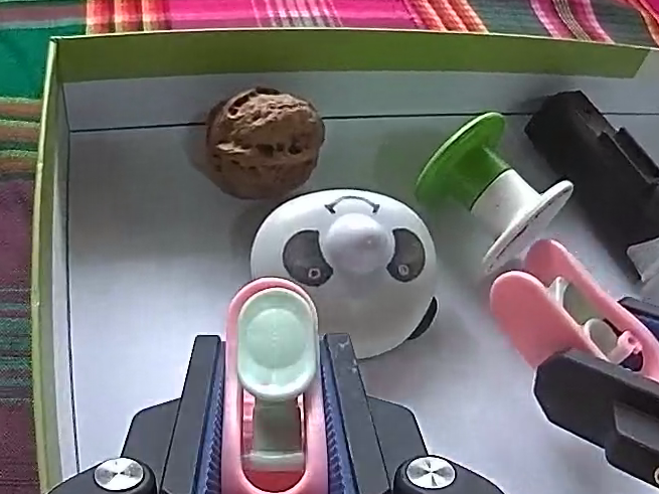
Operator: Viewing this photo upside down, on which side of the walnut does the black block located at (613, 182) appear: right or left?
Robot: left
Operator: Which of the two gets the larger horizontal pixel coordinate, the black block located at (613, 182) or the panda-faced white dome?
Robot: the black block
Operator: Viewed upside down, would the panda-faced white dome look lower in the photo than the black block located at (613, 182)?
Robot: no
